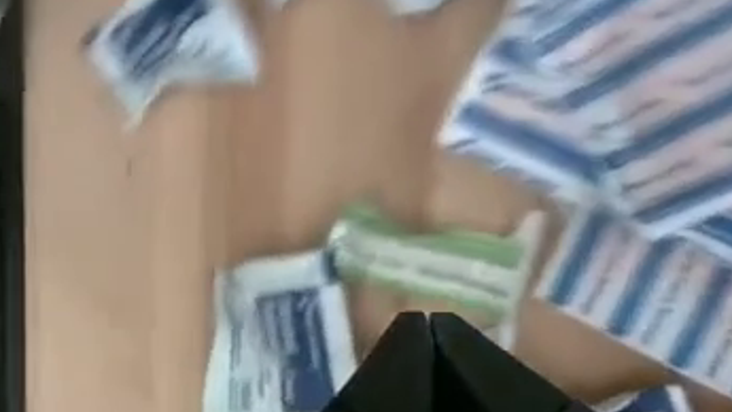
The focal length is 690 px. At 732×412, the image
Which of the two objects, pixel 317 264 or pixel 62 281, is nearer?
pixel 317 264

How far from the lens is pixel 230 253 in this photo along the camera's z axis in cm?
21.1

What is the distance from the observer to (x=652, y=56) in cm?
16.1

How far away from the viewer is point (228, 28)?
0.659 feet

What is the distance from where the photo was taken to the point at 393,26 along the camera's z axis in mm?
189

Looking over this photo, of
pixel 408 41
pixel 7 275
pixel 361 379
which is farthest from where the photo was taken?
pixel 7 275

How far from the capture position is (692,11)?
0.157 m

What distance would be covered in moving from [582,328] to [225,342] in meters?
0.103

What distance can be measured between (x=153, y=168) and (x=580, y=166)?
12.8cm

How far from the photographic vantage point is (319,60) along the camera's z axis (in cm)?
19.7

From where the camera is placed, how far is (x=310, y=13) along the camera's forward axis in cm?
19.6

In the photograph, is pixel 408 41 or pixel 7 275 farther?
pixel 7 275

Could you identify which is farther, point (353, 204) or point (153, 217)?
point (153, 217)

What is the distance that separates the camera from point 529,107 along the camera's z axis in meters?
0.172

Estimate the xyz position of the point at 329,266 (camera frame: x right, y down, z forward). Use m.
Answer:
(-0.010, 0.018, 0.199)

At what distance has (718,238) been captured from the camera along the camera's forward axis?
158mm

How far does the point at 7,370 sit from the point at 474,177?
0.179m

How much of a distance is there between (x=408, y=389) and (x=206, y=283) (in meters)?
0.147

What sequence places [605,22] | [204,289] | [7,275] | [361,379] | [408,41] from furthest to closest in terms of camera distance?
[7,275] > [204,289] > [408,41] > [605,22] > [361,379]

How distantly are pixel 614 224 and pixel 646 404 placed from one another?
47 millimetres

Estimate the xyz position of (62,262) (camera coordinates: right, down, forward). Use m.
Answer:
(-0.101, 0.019, 0.231)

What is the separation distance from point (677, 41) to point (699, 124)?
2.0cm

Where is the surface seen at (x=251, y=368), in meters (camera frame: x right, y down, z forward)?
(-0.034, 0.048, 0.204)
